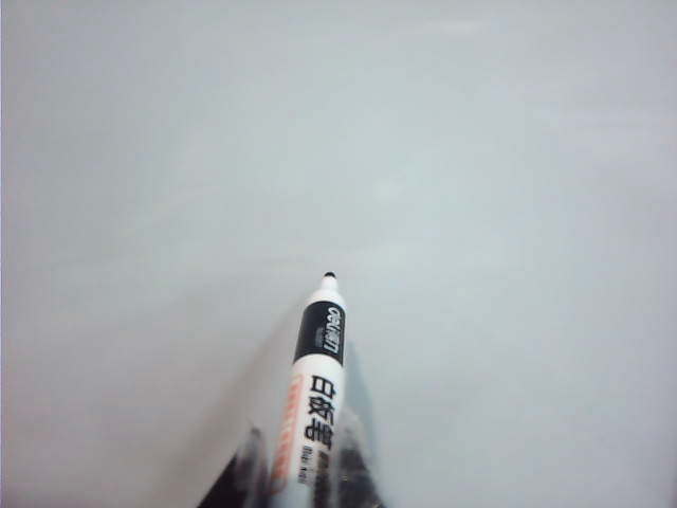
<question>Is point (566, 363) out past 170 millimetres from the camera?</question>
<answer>yes</answer>
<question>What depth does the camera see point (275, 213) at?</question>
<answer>about 244 millimetres</answer>
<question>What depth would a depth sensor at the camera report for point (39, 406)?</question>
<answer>about 312 millimetres</answer>
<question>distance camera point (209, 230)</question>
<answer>about 250 millimetres</answer>
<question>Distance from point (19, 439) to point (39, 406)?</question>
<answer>about 34 millimetres</answer>
